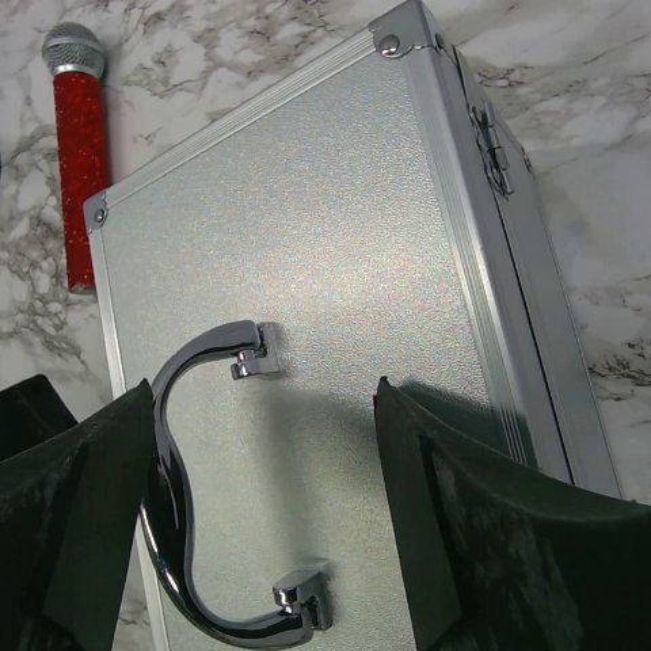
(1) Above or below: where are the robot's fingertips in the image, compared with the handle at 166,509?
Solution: above
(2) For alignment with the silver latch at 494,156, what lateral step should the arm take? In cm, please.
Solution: right: 7.6 centimeters
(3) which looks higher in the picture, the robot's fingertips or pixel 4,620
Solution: the robot's fingertips
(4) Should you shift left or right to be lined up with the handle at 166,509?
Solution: left
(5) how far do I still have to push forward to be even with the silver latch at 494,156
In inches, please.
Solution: 3.0 inches
